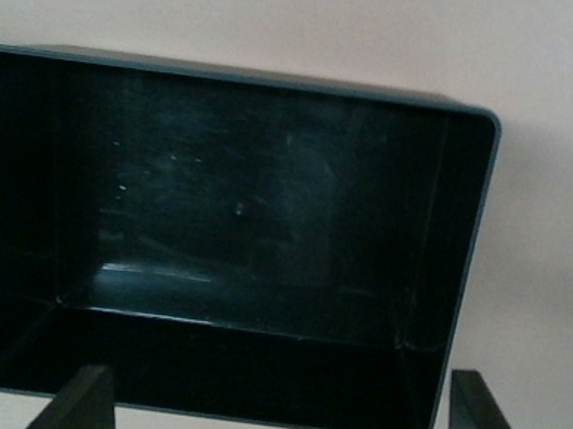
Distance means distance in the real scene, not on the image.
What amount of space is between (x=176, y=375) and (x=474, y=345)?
0.251m

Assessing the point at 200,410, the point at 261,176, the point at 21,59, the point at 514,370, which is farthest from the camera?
the point at 514,370

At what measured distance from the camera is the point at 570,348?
489 mm

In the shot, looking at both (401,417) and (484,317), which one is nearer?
(401,417)

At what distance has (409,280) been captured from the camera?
0.480 metres

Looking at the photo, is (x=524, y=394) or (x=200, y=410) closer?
(x=200, y=410)

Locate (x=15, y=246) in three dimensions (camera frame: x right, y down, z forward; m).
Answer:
(-0.200, 0.023, 0.439)

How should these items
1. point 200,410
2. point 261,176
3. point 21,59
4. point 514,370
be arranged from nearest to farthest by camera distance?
point 21,59, point 200,410, point 261,176, point 514,370

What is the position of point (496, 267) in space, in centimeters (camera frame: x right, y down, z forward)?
(17.5, 4.4, 46.9)

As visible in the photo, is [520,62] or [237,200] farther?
[237,200]

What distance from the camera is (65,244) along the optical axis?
499 mm

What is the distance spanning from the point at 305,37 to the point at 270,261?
0.185 m

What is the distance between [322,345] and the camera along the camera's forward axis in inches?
19.78

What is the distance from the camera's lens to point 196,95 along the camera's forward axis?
0.441m

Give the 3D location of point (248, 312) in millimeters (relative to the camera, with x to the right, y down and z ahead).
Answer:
(-32, 84, 507)

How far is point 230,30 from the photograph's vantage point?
0.422m

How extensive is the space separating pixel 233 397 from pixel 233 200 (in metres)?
0.151

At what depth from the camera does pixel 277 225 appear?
1.556ft

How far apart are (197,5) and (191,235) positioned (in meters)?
0.185

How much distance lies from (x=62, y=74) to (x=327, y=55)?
8.05 inches

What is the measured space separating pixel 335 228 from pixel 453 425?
1.077 feet

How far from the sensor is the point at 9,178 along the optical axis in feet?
1.364

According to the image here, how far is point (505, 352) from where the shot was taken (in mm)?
496
